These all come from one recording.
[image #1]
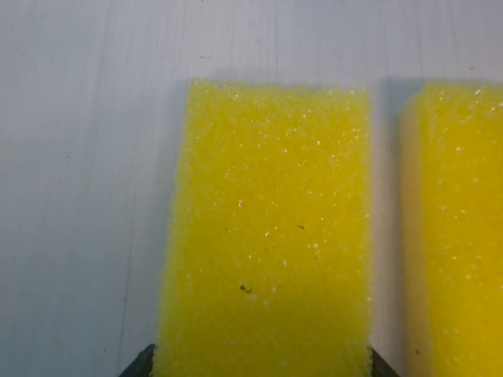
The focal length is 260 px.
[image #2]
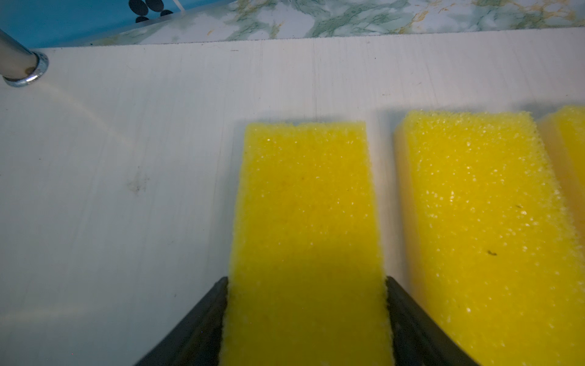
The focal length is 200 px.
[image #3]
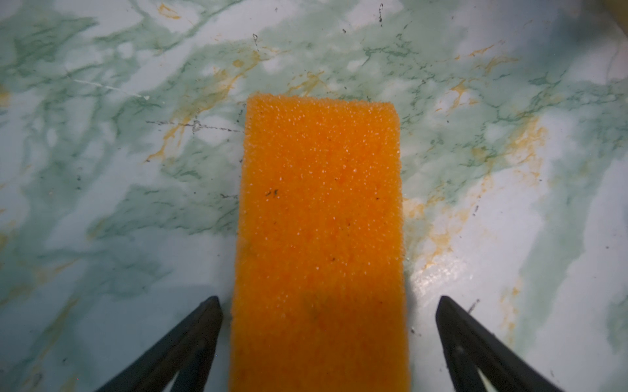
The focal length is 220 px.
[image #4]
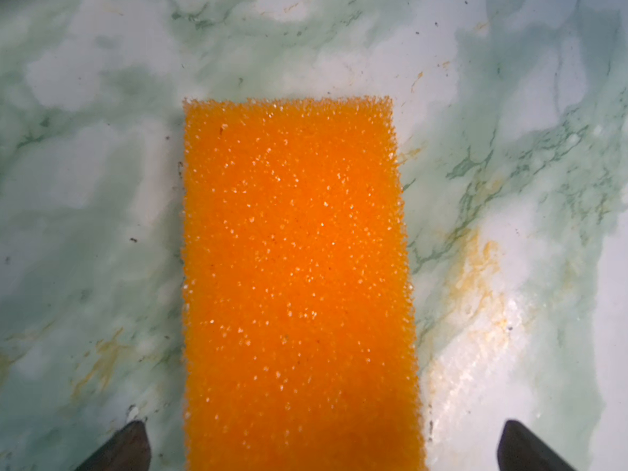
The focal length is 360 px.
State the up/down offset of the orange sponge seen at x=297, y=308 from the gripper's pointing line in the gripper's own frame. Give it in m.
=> 0.020 m up
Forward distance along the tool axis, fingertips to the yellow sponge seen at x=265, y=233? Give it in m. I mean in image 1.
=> 0.014 m
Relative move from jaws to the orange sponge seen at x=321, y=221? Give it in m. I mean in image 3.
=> 0.002 m to the left, then 0.033 m up, then 0.014 m forward
